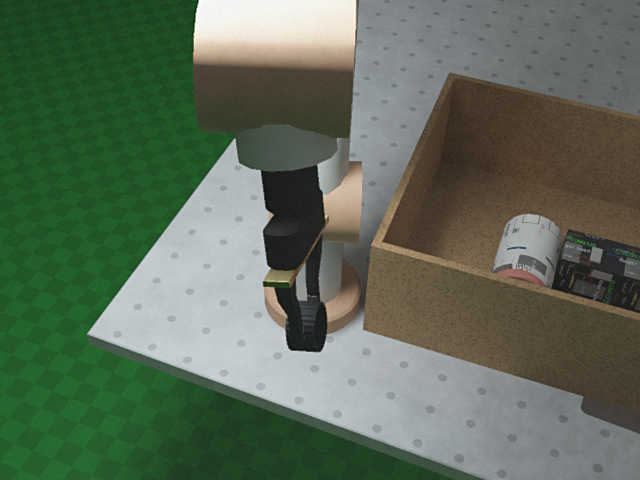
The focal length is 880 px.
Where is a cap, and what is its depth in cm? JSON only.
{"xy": [309, 327], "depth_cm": 74.7}
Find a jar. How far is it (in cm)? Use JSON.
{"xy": [529, 250], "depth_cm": 122.4}
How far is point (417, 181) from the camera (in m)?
1.278
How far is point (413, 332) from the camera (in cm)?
119.5
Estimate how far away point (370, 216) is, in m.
1.388
